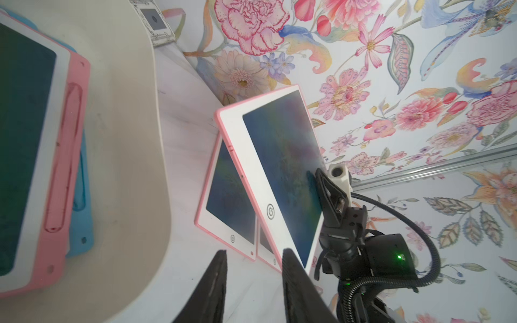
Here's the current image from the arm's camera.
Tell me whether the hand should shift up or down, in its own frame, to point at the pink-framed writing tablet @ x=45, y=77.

up

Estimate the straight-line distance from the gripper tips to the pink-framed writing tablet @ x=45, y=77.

20.9 centimetres

